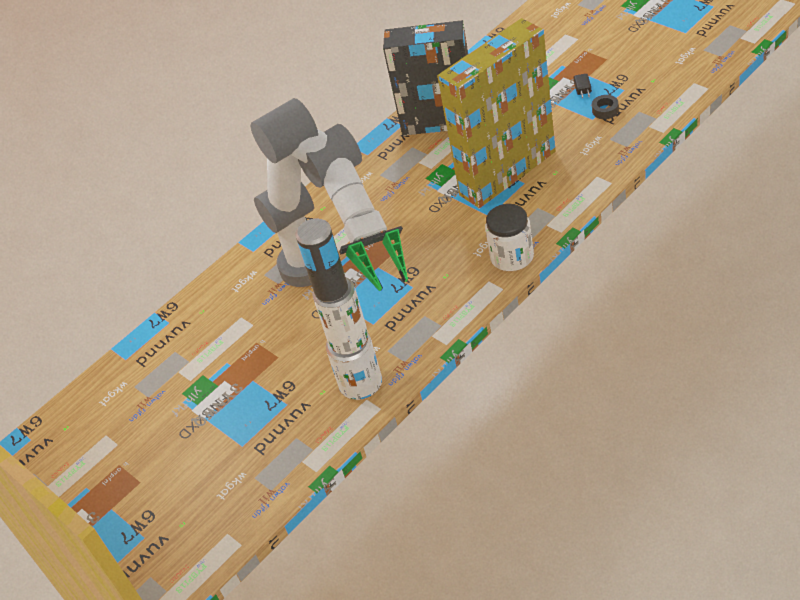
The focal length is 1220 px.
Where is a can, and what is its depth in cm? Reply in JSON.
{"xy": [356, 371], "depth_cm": 196.2}
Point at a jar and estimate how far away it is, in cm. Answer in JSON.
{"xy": [509, 237], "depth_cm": 209.1}
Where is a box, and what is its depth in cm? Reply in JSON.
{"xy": [498, 112], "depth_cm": 216.5}
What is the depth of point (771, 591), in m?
2.34
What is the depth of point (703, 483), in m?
2.53
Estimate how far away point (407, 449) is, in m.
2.71
